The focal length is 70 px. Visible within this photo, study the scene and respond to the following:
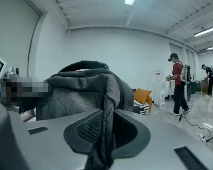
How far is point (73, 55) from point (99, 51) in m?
0.931

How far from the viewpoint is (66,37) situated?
1.856 metres

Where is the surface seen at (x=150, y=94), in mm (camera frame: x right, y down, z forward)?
(1773, 419, 2405)

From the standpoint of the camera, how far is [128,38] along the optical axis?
6.773ft

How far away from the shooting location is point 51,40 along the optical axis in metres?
1.201

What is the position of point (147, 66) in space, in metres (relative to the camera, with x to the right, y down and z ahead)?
(1.617, -0.687, 2.253)

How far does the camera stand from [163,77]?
6.632 feet

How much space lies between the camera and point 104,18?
1.606 meters

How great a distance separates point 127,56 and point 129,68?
448mm

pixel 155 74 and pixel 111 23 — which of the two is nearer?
pixel 111 23

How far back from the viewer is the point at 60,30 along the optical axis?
1.398 metres

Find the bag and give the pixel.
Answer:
(102, 138)

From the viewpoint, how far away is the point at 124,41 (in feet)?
6.791

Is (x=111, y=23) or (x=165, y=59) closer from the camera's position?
(x=111, y=23)

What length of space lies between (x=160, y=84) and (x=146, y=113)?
4.048 feet

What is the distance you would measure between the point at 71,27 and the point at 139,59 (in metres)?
2.807

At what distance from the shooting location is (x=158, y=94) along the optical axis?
7.110 feet
